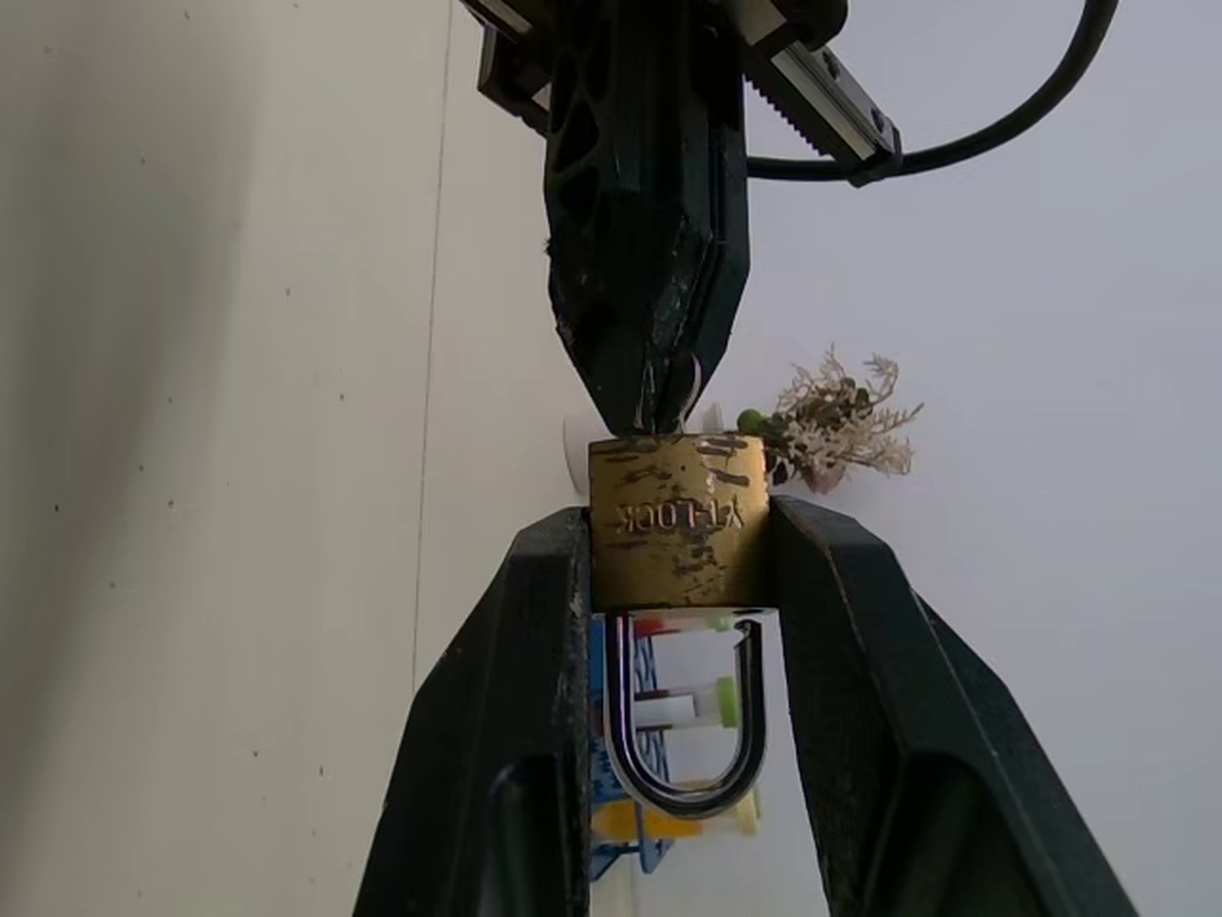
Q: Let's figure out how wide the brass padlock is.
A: 2.3 centimetres
